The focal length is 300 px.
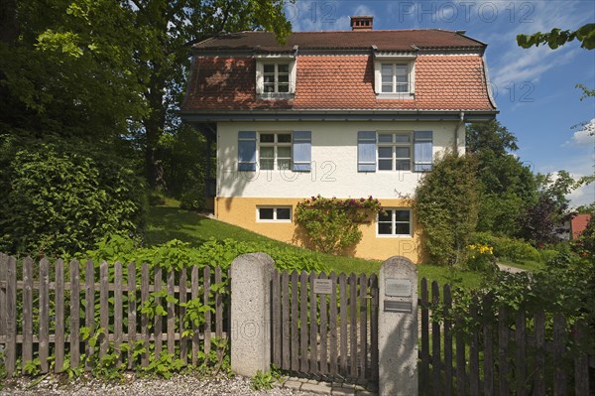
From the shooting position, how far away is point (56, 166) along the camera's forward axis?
4684 mm

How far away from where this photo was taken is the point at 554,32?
2.10 m

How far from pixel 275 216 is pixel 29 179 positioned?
790 centimetres

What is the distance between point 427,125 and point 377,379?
10075 mm

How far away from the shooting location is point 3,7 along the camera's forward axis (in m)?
6.46

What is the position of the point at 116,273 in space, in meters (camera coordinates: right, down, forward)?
(-2.07, 0.86, 3.42)

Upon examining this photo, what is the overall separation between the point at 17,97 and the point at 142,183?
3.84 meters

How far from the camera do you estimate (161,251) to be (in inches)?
143

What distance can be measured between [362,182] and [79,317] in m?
9.54

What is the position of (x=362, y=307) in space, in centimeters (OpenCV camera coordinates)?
(71, 119, 327)

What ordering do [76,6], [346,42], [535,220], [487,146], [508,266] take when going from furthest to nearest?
[487,146] → [535,220] → [346,42] → [508,266] → [76,6]

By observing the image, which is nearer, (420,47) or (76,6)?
(76,6)

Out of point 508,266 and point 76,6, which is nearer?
point 76,6

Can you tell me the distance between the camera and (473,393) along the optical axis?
111 inches

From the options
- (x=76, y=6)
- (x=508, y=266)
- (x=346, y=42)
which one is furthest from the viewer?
(x=346, y=42)

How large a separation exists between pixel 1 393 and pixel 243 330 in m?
2.58

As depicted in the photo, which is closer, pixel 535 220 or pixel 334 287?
pixel 334 287

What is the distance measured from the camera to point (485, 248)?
1045 cm

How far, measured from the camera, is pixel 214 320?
3699 mm

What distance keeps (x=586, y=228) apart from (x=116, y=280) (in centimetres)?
540

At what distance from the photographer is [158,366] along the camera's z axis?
11.3ft

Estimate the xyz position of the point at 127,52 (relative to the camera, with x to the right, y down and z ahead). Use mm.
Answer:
(-4033, -3457, 7102)

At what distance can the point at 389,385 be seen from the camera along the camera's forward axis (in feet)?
10.0
